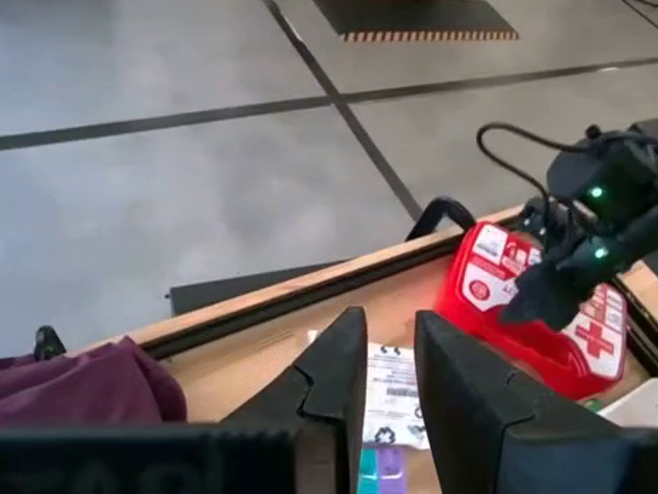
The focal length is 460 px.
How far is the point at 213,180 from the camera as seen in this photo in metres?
1.812

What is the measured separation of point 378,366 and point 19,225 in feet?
4.753

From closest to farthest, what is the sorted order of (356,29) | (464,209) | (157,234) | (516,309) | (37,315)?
(516,309) → (464,209) → (37,315) → (157,234) → (356,29)

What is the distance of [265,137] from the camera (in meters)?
2.024

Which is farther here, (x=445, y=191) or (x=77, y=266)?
(x=445, y=191)

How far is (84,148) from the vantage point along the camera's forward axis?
1.757 metres

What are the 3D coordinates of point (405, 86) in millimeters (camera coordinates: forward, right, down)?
(2562, 433, -898)

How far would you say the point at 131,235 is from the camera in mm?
1579

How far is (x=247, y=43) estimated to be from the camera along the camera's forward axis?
2428mm

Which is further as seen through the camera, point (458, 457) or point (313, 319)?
point (313, 319)

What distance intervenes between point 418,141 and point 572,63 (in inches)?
70.98

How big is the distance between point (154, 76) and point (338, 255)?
119.3 cm

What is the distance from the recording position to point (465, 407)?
0.229 feet

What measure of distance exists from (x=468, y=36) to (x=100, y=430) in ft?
11.609

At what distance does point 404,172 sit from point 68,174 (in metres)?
1.346

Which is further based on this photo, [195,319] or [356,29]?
[356,29]

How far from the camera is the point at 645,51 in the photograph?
366.6 centimetres

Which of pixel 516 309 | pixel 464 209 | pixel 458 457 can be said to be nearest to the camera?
pixel 458 457

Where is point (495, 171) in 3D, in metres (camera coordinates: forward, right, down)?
(2.287, 0.844, -0.381)

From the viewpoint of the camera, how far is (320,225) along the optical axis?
1802 mm

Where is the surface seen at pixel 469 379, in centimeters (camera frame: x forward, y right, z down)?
(7.0, 2.2, 2.0)

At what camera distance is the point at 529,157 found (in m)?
2.425

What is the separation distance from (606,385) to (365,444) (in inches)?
12.71
